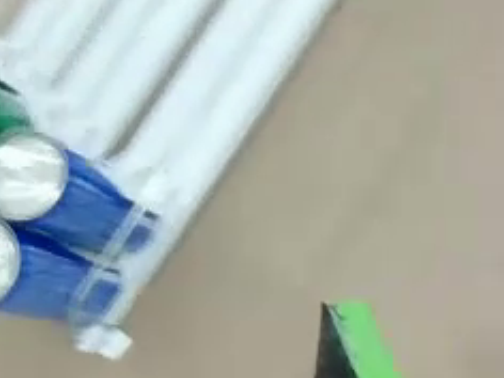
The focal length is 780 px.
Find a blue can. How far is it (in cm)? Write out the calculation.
Position in the image: (39, 184)
Opposite edges: (47, 235), (84, 160)
Span in the image = sqrt((84 - 47)^2 + (235 - 160)^2) = 84 px
Physical span: about 4.7 cm
Depth = focal length * physical span / span in the image = 780 * 4.7 / 84 = 43.6 cm
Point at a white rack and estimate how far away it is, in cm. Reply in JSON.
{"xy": [171, 7], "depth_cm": 56.7}
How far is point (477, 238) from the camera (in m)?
0.442
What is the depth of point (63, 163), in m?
0.413
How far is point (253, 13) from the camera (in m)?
0.538
